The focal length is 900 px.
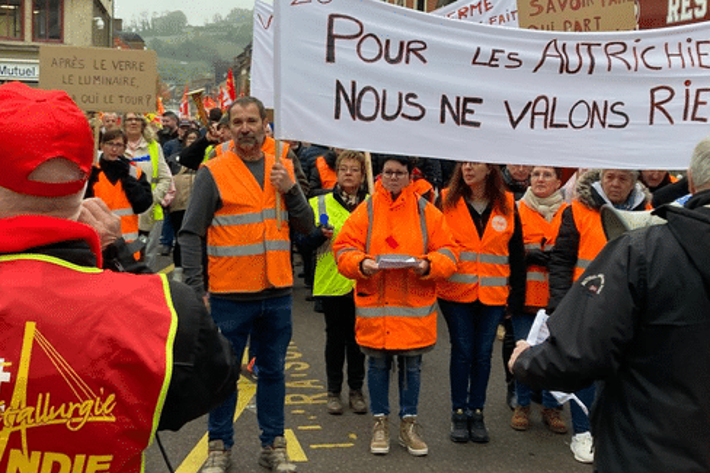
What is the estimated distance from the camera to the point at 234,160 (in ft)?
16.3

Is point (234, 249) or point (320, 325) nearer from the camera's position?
point (234, 249)

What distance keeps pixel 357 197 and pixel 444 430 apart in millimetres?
1924

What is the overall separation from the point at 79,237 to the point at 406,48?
325 centimetres

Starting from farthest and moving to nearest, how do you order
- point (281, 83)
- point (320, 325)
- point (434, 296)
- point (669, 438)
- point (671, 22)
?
point (671, 22)
point (320, 325)
point (434, 296)
point (281, 83)
point (669, 438)

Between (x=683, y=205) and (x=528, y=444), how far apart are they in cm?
330

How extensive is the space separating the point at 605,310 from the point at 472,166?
3178mm

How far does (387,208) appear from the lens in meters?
5.60

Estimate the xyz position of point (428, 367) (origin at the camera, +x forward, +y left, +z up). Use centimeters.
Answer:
(752, -62, -110)

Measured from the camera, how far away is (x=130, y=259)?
230 centimetres

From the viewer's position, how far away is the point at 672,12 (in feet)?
46.3

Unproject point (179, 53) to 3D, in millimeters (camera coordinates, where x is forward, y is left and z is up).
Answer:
(67075, 13031, 13621)

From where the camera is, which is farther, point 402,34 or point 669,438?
point 402,34

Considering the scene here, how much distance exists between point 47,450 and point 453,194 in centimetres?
441

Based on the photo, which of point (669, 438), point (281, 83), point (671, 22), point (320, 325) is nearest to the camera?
point (669, 438)

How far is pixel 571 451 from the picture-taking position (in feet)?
18.4

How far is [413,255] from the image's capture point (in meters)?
5.50

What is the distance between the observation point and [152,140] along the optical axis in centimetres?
886

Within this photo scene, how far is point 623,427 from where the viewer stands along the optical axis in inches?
106

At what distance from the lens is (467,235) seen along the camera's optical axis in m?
5.83

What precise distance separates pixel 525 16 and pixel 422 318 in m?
2.40

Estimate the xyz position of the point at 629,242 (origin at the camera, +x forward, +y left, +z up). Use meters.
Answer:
(2.68, -0.82, -0.02)

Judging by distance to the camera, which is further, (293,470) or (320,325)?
(320,325)
